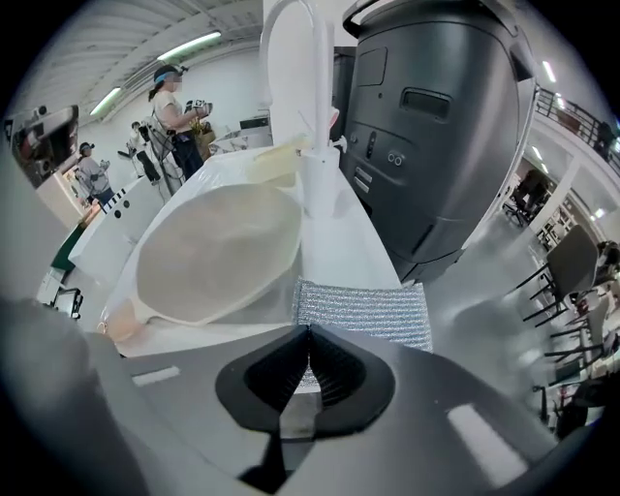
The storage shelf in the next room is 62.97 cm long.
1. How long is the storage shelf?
62.97 cm
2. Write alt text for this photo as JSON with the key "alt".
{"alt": "Fisheye view past dark gripper jaws of a pale pan and a silvery scrubbing pad on a white surface, with people working in the background."}
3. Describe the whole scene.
A gripper with dark jaws points at a white work surface holding a pale pan and a silvery textured pad, with a white curved faucet behind them. A large dark grey case stands to the right. In the background, people wearing caps stand in a bright indoor space, and there are chairs on the right.
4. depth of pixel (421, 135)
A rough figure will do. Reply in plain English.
Looking through the camera, pixel (421, 135) is about 23 cm away.
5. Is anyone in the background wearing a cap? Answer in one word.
Yes
